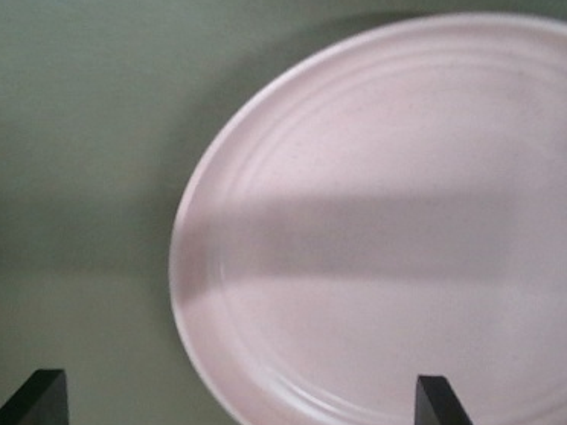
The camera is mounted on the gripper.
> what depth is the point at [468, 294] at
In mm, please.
235 millimetres.
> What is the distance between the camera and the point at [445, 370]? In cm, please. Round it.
25 centimetres.
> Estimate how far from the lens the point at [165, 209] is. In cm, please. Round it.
23 centimetres.
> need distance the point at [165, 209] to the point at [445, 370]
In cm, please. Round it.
13 centimetres.
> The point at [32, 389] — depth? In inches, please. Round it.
6 inches.
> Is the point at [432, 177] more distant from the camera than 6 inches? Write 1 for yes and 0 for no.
1
